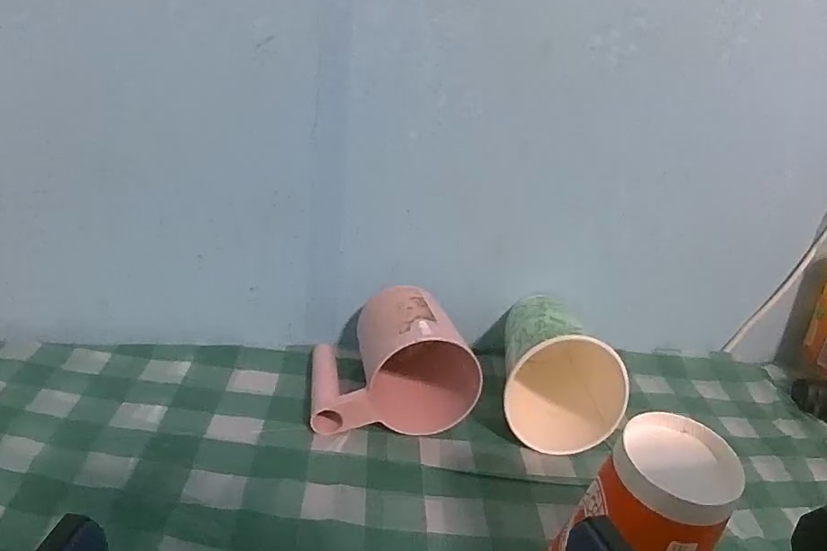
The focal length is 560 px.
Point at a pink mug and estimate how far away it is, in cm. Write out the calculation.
Position in the image: (425, 377)
Endpoints: (396, 287), (396, 431)
Apparent span = 431 - 287 = 144 px
Real span ≈ 10.3 cm
Distance from the camera = focal length * real span / apparent span = 560 * 10.3 / 144 = 40.1 cm
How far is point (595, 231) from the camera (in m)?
0.415
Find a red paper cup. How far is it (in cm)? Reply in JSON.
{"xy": [670, 482], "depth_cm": 17.3}
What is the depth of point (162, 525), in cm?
28.0
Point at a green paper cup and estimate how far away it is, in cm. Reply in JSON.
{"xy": [565, 397], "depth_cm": 38.7}
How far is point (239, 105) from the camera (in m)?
0.359
